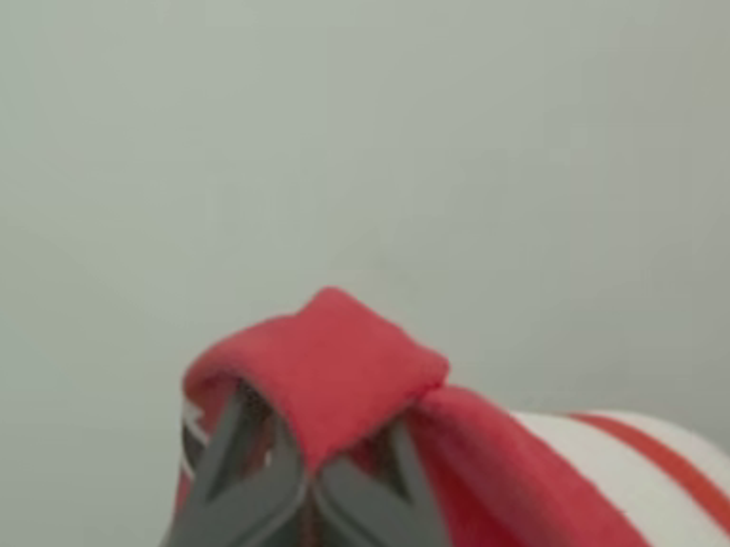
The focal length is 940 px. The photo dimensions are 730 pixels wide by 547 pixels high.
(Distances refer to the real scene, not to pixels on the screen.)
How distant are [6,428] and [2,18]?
1.019ft

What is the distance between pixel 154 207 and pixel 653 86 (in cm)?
36.2

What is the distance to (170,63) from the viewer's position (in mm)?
647

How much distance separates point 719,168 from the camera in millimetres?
674

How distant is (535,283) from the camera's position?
2.284 ft

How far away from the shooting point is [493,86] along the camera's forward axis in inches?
25.84

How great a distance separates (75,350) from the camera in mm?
700

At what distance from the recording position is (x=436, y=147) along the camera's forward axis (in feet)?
2.187

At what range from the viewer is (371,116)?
66.0 centimetres

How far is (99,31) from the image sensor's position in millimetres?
640

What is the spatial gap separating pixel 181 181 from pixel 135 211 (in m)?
0.041

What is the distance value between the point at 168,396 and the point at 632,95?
40.6cm

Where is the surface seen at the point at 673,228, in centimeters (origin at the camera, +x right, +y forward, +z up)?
(22.4, 68.7, 3.2)

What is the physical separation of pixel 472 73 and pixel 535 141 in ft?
0.217

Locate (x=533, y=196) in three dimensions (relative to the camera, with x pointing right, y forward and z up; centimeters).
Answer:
(12.0, 67.7, 5.5)

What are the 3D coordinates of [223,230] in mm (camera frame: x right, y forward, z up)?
(-104, 679, 31)

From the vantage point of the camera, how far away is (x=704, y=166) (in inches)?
26.54
